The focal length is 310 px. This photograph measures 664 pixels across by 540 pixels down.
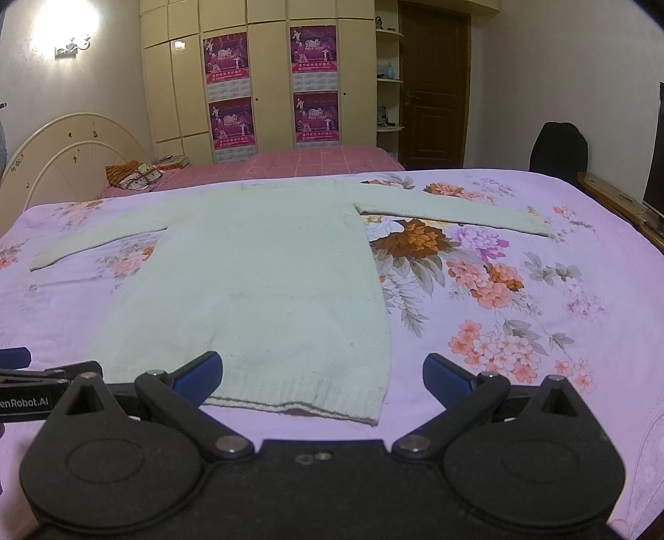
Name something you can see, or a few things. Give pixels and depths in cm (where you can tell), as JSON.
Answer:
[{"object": "pale cream knitted sweater", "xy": [265, 282]}, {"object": "dark chair", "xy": [558, 148], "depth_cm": 154.8}, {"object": "wooden ledge", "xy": [613, 203]}]

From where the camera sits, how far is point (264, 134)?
2.365 metres

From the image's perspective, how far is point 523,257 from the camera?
0.415 meters

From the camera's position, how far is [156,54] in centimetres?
174.8

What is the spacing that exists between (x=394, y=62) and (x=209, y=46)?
1686 millimetres

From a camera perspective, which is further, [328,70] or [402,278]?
[328,70]

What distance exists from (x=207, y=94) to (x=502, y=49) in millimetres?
2661

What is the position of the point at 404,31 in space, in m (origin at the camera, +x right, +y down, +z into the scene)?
(0.737, -2.383, 2.142)

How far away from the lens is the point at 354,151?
6.438ft

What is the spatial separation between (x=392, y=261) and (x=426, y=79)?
2998 millimetres

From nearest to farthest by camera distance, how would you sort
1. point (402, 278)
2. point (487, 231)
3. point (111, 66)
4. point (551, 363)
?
1. point (551, 363)
2. point (402, 278)
3. point (487, 231)
4. point (111, 66)

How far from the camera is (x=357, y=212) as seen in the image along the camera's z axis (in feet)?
1.736

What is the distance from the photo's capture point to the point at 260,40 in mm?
1850

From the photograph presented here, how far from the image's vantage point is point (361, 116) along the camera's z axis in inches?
92.02

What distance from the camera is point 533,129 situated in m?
1.925

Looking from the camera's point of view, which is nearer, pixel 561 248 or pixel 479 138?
pixel 561 248

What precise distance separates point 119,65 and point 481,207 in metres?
2.521

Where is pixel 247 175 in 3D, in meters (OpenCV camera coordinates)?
(-0.429, -0.586, 1.565)
